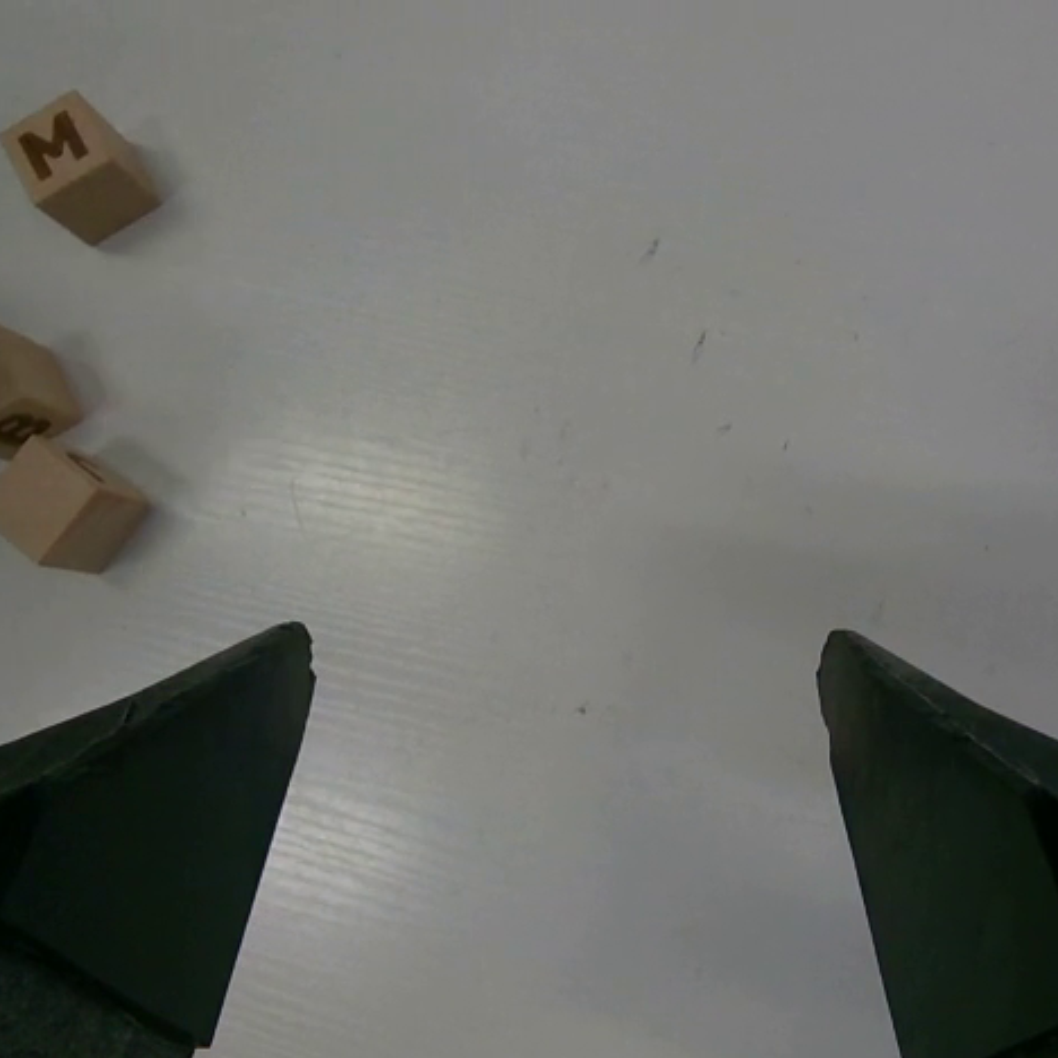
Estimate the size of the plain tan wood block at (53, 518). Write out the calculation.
True size ≈ 3.4 cm
Edges: (27, 552), (96, 463)
Size in the image = sqrt((96 - 27)^2 + (552 - 463)^2) = 113 px
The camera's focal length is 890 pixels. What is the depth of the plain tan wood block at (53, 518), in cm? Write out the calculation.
Distance from the camera = focal length * true size / size in the image = 890 * 3.4 / 113 = 26.8 cm
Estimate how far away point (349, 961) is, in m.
0.27
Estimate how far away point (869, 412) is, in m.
0.28
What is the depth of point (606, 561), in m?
0.28
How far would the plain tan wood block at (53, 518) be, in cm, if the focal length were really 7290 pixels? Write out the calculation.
Distance from the camera = focal length * true size / size in the image = 7290 * 3.4 / 113 = 219.3 cm
